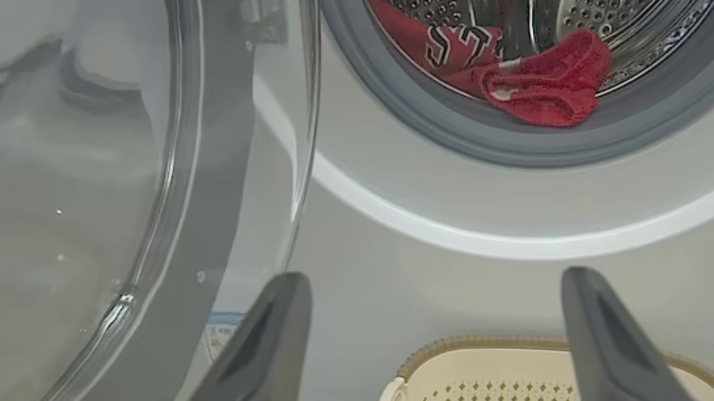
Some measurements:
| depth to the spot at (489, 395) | 54 cm |
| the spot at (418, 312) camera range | 53 cm |
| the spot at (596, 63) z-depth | 49 cm |
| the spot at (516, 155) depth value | 46 cm |
